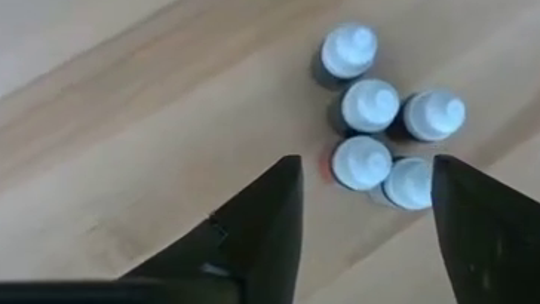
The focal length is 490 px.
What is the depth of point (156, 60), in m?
0.183
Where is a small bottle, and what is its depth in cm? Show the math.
Location: (365, 108)
Endpoints: (361, 81), (366, 132)
Size in pixels = sqrt((366 - 361)^2 + (132 - 81)^2) = 51 px
Physical size ≈ 1.7 cm
Depth = focal length * physical size / size in pixels = 490 * 1.7 / 51 = 16.3 cm
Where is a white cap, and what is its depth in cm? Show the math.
Location: (361, 160)
Endpoints: (333, 163), (390, 163)
Size in pixels = 390 - 333 = 57 px
Physical size ≈ 1.9 cm
Depth = focal length * physical size / size in pixels = 490 * 1.9 / 57 = 16.3 cm
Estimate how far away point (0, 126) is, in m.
0.170
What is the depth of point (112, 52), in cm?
18.1
